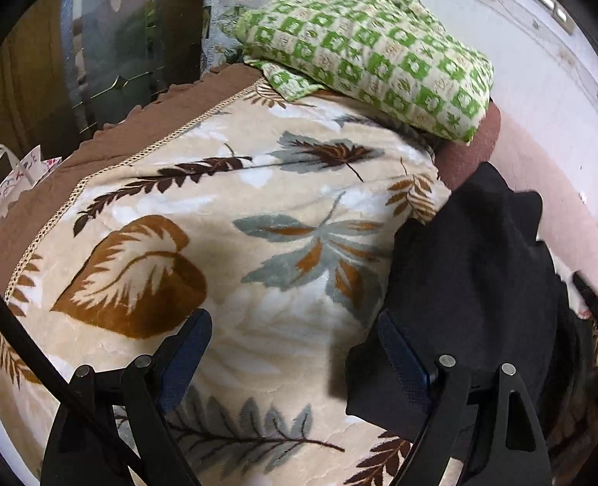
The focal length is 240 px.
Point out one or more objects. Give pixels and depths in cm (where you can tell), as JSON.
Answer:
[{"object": "white wall", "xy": [471, 22]}, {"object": "green checked pillow", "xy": [374, 53], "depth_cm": 27.5}, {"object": "black garment", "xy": [471, 282]}, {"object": "leaf-patterned blanket", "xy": [219, 236], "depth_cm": 20.6}, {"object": "pink cushion", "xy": [537, 173]}]

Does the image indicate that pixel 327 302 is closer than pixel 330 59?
Yes

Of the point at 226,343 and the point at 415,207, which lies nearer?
the point at 226,343

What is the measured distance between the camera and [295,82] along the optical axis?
1.238 feet

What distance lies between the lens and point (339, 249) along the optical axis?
0.234 metres

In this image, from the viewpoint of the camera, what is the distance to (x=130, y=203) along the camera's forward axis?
8.04 inches

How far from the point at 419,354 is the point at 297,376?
0.103m

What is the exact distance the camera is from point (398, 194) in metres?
0.306

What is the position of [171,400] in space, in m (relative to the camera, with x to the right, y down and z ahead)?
(-0.044, 0.054, 0.060)

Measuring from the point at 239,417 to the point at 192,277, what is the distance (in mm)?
110

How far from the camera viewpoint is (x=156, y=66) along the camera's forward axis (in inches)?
20.61

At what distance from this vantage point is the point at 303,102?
1.262 feet

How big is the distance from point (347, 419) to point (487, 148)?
1.643 feet

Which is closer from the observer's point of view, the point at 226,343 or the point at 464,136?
the point at 226,343

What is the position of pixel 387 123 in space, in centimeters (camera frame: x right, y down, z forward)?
(17.0, -23.1, 39.5)

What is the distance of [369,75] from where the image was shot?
0.305 m

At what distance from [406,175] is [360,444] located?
0.348 meters

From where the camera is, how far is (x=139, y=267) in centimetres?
15.1
